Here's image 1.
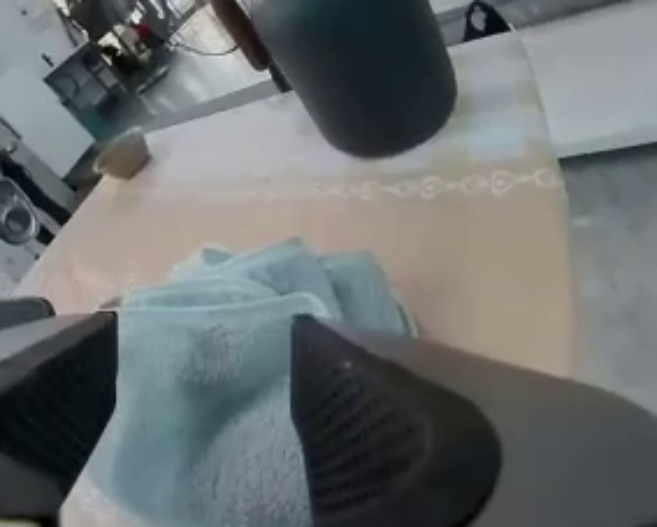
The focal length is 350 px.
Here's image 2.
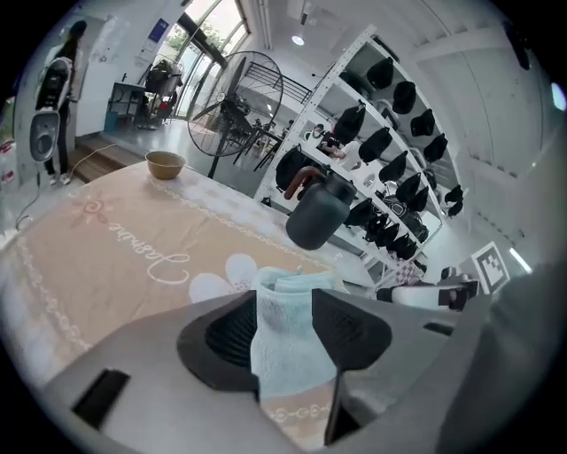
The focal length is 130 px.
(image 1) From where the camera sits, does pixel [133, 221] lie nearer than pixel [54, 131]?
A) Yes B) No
A
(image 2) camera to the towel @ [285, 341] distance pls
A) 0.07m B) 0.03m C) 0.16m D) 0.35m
C
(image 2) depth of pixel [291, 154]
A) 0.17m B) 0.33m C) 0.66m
C
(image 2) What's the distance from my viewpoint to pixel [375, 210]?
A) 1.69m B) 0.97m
B
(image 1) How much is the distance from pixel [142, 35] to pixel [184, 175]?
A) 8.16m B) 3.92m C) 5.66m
B
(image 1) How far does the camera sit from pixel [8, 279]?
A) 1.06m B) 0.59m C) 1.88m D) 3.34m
C
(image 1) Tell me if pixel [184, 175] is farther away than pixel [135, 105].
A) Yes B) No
B
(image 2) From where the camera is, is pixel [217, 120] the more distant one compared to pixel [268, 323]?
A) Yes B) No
A
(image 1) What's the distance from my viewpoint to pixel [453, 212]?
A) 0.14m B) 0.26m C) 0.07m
B
